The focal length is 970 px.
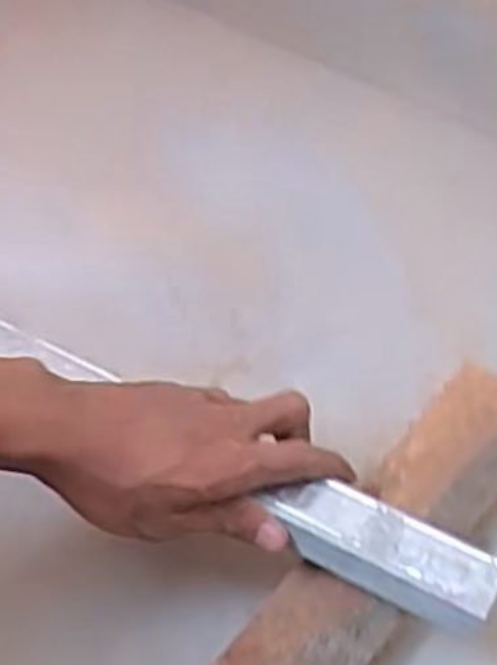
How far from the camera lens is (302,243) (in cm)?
61.1

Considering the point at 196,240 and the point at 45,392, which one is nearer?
the point at 45,392

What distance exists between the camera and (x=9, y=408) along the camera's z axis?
370mm

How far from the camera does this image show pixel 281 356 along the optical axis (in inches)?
22.50

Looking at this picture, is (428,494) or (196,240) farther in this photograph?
(196,240)

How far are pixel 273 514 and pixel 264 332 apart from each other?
168 millimetres

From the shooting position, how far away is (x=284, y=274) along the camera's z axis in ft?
1.973

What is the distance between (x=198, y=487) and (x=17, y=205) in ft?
1.003

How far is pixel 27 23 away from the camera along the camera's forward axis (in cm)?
73.6

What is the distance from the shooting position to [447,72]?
64.0 centimetres

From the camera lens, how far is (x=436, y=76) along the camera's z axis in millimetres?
645

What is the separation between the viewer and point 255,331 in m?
0.578

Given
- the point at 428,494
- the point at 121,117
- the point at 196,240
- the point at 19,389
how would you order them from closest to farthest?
the point at 19,389, the point at 428,494, the point at 196,240, the point at 121,117

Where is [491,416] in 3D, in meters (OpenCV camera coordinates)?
(0.126, 0.044, 0.509)

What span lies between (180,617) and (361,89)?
377 mm

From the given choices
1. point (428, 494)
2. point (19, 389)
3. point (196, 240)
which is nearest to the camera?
point (19, 389)

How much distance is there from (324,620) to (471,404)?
14.4 centimetres

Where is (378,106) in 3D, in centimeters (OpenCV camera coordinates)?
(8.4, -14.4, 65.9)

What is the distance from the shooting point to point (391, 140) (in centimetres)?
64.0

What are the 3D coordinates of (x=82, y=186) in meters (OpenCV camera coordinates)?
(-0.109, -0.094, 0.650)

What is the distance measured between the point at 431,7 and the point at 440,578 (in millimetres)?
367

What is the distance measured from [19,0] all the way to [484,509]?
20.18 inches

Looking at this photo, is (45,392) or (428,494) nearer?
(45,392)
